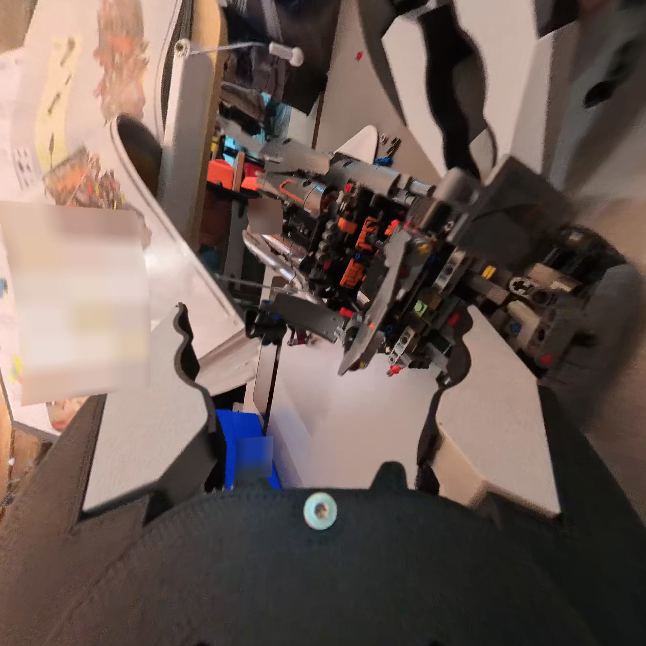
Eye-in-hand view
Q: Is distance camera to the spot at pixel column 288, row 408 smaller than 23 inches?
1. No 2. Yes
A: 2
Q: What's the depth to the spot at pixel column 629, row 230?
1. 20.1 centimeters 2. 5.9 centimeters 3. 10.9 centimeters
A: 3
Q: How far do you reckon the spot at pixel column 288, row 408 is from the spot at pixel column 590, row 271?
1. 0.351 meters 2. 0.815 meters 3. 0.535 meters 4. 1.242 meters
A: 1
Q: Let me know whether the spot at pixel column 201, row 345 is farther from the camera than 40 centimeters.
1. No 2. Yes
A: 1
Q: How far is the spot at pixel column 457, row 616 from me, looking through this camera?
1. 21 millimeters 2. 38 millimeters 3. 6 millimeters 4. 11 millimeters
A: 2
